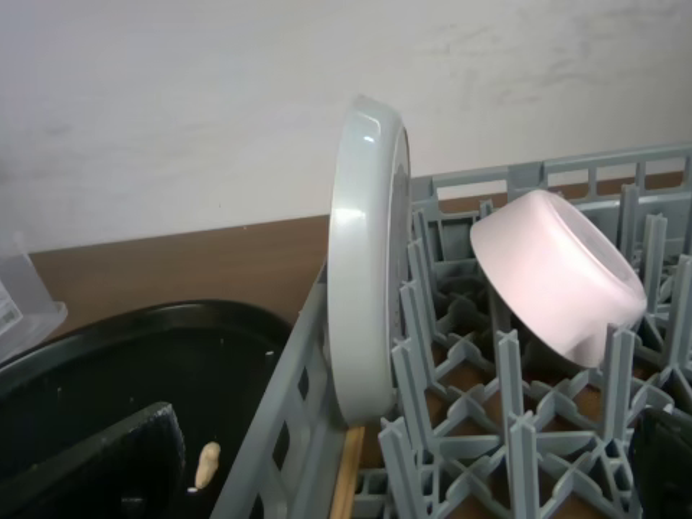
How deep is the white bowl near (x=562, y=276) relative to the fingertips, in the gripper's pointing direction?
Options: 15.7 cm | 51.1 cm | 8.7 cm | 28.3 cm
Answer:
15.7 cm
Is the tool tip left of the white bowl near (x=562, y=276)?
Options: No | Yes
Answer:
Yes
